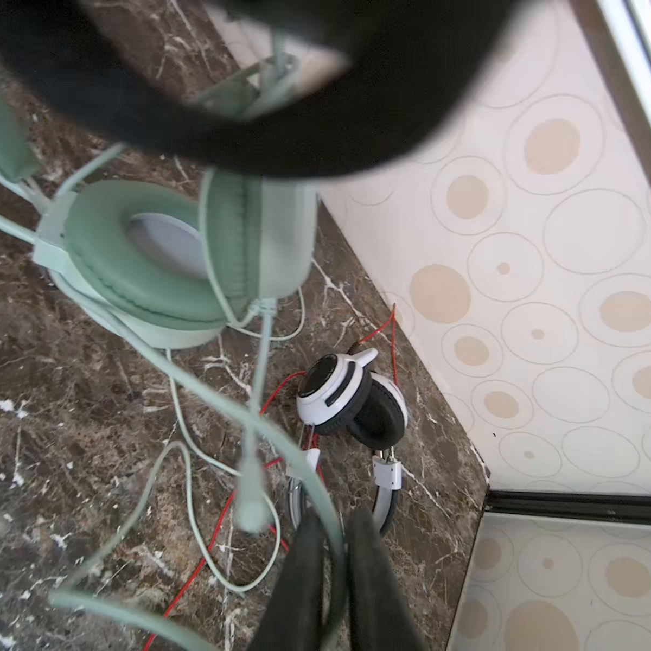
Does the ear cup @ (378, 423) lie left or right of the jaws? right
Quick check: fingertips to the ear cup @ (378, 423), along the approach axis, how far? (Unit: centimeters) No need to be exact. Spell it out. thirty-one centimetres
